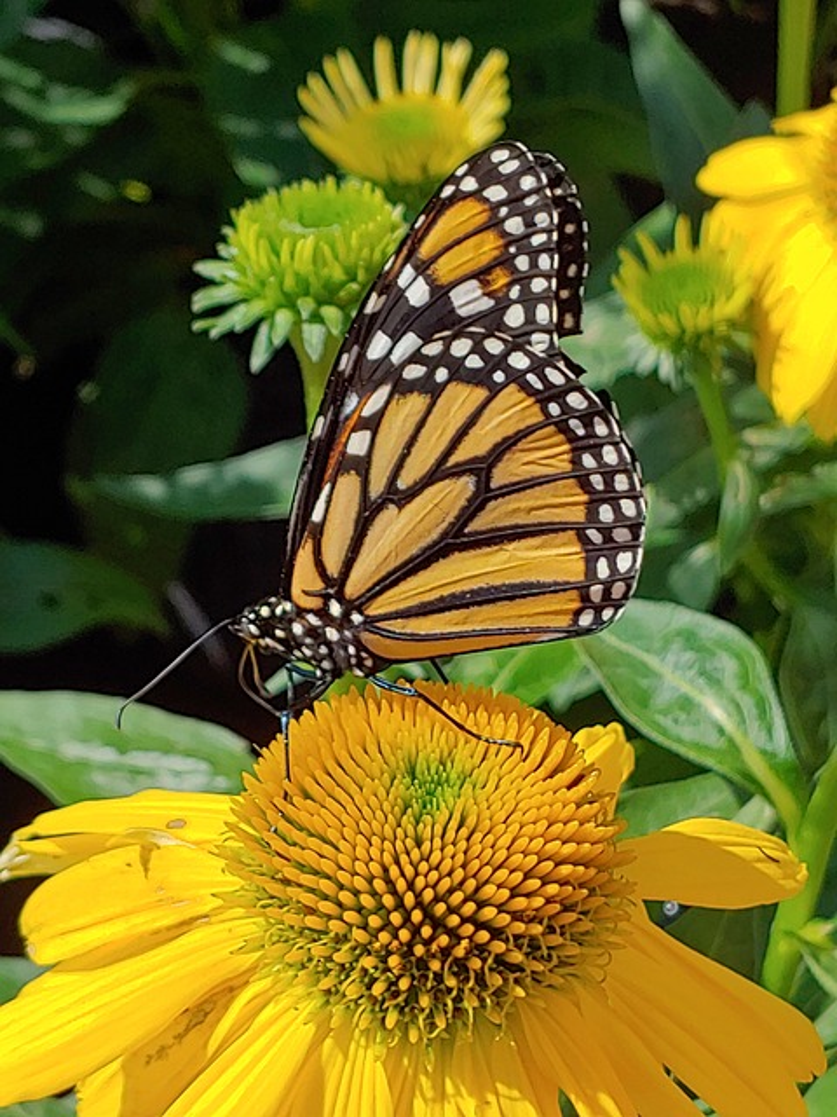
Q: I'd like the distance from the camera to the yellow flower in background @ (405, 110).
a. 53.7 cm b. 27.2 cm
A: b
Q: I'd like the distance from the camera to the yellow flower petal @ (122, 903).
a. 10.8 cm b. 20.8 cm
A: b
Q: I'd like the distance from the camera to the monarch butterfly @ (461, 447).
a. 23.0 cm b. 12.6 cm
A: a
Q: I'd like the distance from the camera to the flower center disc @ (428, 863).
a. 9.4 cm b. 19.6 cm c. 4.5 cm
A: b
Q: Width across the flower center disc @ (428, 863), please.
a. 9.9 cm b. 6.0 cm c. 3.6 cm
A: c
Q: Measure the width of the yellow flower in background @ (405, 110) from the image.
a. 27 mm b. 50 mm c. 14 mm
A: a
